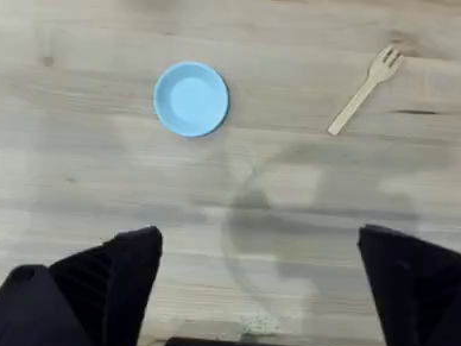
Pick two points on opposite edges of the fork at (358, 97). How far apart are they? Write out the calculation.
True size ≈ 11.3 cm
Endpoints: (330, 133), (397, 50)
Apparent size = √((397 − 330)² + (133 − 50)²) = 107 px
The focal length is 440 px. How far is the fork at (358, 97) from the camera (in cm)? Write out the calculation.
Depth = focal length × true size / apparent size = 440 × 11.3 / 107 = 46.5 cm
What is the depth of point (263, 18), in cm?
46.4
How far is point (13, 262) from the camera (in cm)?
48.9
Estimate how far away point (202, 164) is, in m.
0.48
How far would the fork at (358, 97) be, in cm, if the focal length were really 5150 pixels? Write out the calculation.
Depth = focal length × true size / apparent size = 5150 × 11.3 / 107 = 543.9 cm
